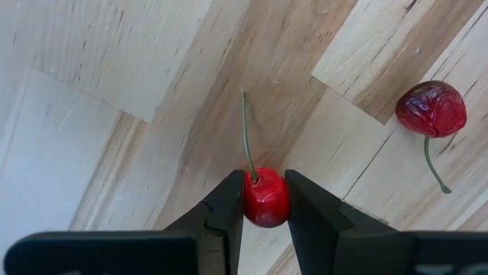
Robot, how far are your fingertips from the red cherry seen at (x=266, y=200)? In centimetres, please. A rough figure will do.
2 centimetres.

